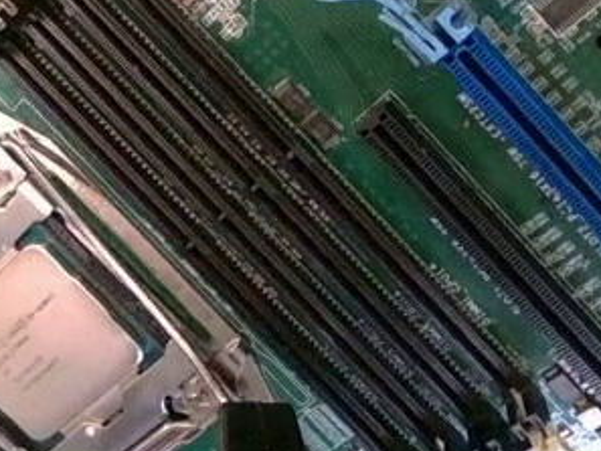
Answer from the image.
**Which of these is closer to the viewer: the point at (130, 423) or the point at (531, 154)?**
the point at (531, 154)

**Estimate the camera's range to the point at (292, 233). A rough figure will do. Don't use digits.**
seventeen centimetres

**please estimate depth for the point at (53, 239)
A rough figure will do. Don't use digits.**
eighteen centimetres

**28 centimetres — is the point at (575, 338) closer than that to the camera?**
yes

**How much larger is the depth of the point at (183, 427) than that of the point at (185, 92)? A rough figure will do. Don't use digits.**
three centimetres

